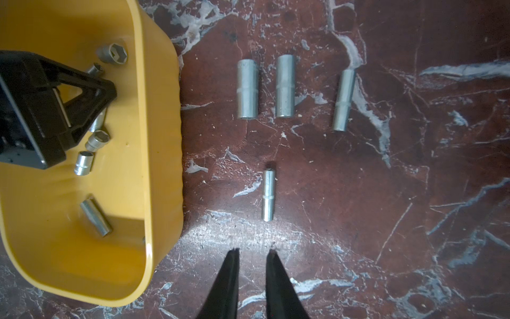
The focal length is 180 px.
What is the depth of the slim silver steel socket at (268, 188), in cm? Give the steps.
Actual size ≈ 5.0 cm
Edges: (267, 221), (269, 169)
Size in the image = √((269 - 267)² + (221 - 169)²) = 52 px
Distance from the camera = focal length × actual size / size in the image = 180 × 5.0 / 52 = 17.3 cm
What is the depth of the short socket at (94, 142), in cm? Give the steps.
Actual size ≈ 2.8 cm
Edges: (87, 149), (105, 132)
Size in the image = √((105 - 87)² + (149 - 132)²) = 25 px
Distance from the camera = focal length × actual size / size in the image = 180 × 2.8 / 25 = 20.2 cm
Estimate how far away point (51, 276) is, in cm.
16.5
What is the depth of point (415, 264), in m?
0.161
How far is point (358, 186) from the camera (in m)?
0.164
